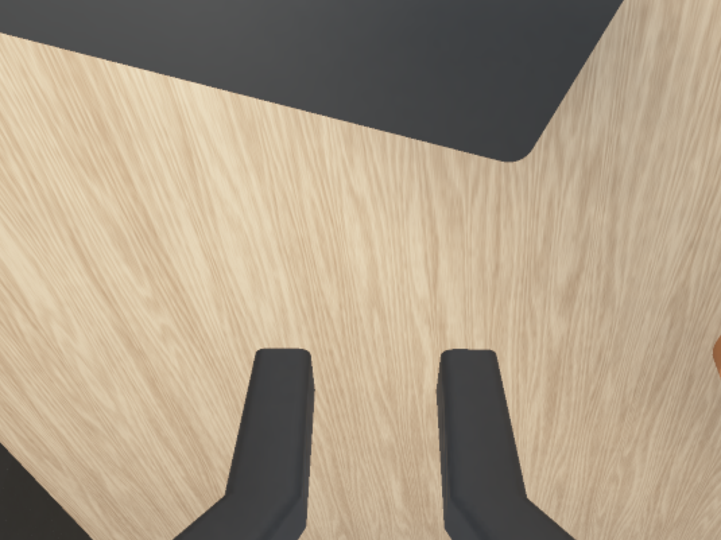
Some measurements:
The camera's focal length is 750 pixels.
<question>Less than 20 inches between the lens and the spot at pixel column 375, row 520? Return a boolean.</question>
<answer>false</answer>
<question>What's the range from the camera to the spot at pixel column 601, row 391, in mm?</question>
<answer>It's roughly 582 millimeters from the lens.</answer>
